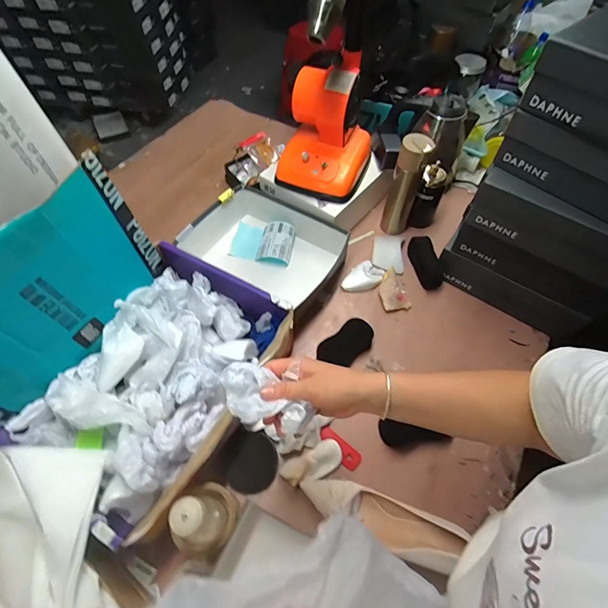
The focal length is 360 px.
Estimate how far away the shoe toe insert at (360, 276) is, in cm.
82.7
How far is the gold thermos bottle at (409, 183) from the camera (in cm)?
82.9
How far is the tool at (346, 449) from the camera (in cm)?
63.2
